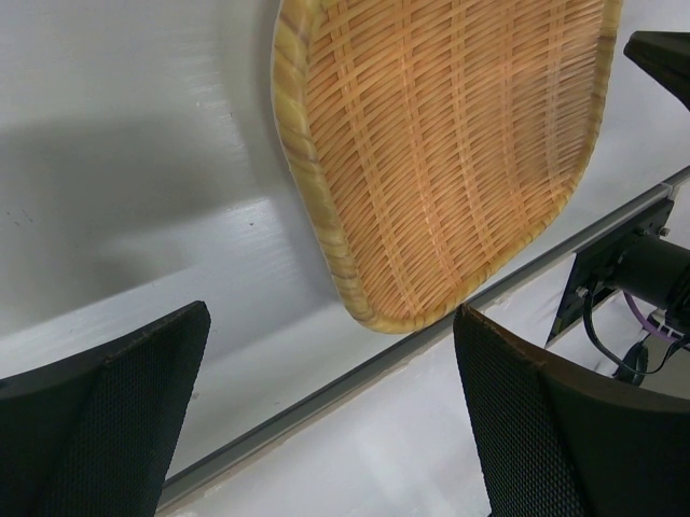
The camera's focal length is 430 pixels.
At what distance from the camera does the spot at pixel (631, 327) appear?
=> The depth is 0.660 meters.
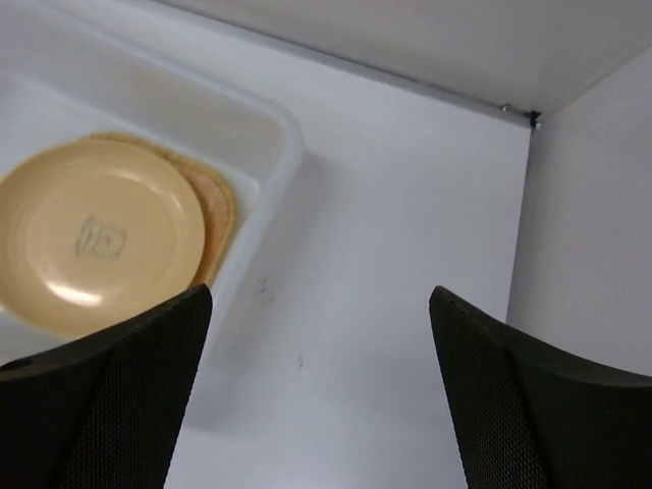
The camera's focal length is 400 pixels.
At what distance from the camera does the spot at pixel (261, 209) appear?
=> The depth is 0.410 meters.
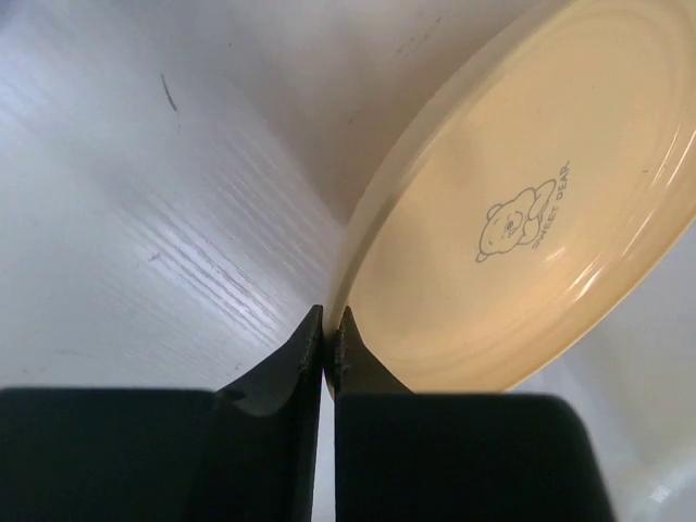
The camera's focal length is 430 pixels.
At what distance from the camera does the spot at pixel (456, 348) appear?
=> The depth is 0.214 meters.
